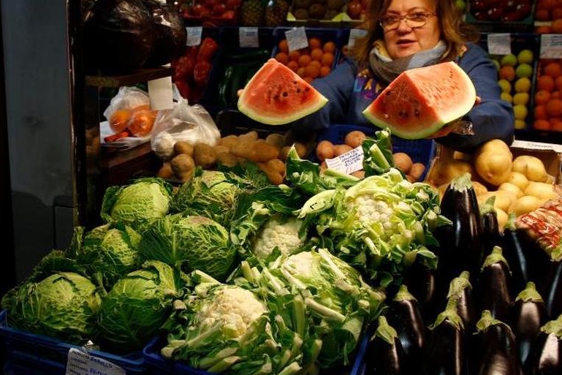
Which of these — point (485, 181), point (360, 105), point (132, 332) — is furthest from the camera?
point (360, 105)

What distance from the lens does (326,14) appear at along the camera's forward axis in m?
5.67

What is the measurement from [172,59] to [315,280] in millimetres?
1414

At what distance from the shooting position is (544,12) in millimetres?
5264

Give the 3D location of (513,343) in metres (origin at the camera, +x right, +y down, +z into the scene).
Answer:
(0.51, 0.34, 1.47)

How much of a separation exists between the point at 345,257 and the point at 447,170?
4.03 feet

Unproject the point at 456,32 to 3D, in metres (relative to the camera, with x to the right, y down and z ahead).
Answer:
(0.86, -0.76, 3.18)

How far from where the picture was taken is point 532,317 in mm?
1563

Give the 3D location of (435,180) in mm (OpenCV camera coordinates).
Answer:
(665, -34, 2819)

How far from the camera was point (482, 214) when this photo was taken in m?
1.97

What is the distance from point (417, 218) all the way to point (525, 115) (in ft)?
11.6

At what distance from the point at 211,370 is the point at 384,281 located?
54 centimetres

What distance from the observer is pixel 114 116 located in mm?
3286

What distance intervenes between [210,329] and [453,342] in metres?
0.54

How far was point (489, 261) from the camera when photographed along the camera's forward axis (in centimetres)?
178

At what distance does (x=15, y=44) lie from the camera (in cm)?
218

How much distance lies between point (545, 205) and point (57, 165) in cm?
165

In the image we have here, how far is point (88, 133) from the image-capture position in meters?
2.27

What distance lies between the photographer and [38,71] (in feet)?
7.15

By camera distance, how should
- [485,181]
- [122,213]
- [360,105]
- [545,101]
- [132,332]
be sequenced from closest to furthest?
[132,332], [122,213], [485,181], [360,105], [545,101]

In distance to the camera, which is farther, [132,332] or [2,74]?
[2,74]
